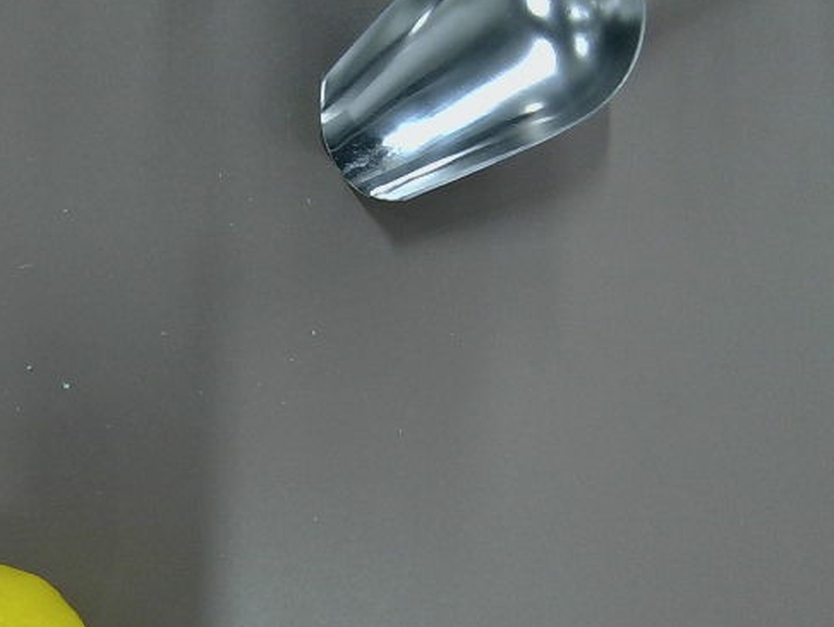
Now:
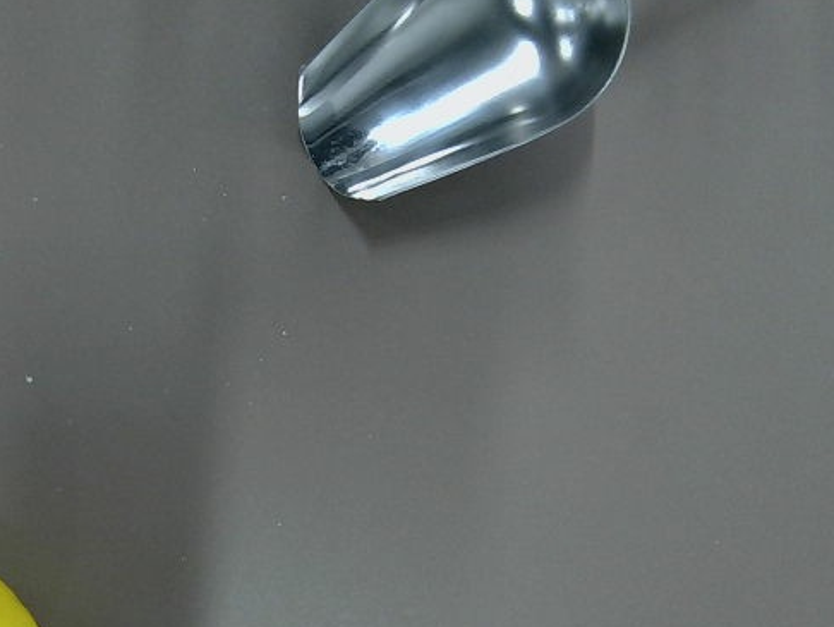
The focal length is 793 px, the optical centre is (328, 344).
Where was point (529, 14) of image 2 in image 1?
[544, 13]
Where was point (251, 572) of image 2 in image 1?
[287, 567]
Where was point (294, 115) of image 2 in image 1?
[317, 120]
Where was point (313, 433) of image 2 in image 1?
[343, 430]
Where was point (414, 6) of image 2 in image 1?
[430, 10]
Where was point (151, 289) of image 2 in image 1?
[181, 294]
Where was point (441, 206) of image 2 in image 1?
[462, 205]
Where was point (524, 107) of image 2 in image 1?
[540, 105]
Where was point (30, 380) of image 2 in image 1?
[66, 387]
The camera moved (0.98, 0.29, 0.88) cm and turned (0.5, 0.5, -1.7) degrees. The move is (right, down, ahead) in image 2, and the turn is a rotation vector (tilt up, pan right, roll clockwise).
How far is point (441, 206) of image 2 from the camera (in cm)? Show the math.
In image 1: (462, 205)
Lens distortion: small
Without the rotation = (462, 205) rotated by (-0.5, -0.5, 1.7) degrees = (459, 216)
Shift in x = 459 − 441 = 18 px
Pixels from centre = 459 − 328 = 131 px
Depth = (focal length × move right − pixels from centre × move ahead) ÷ shift = (793 × 0.98 − 131 × 0.88) ÷ 18 = (777.14 − 115.28) ÷ 18 = 661.86 ÷ 18 = 36.8 cm
